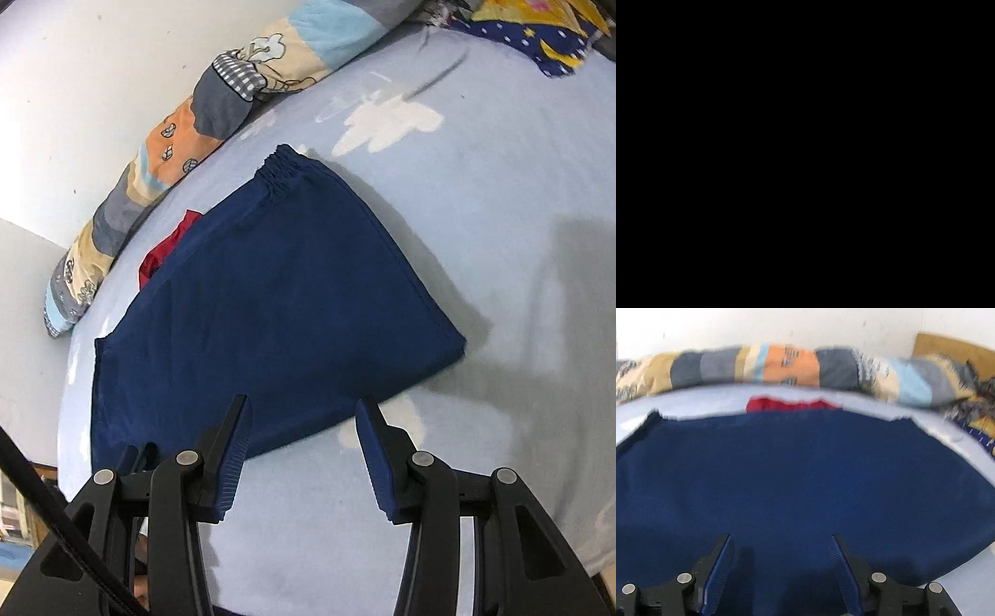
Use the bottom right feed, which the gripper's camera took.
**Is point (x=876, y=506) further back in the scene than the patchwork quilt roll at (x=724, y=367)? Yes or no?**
no

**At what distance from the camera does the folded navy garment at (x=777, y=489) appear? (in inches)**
It's about 7.1 in away.

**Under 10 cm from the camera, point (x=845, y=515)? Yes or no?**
no

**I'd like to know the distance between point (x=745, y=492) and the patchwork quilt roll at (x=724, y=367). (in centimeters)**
50.7 cm

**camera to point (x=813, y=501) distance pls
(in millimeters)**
Depth: 177 mm.

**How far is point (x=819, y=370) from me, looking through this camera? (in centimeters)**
About 56.5 cm from the camera.

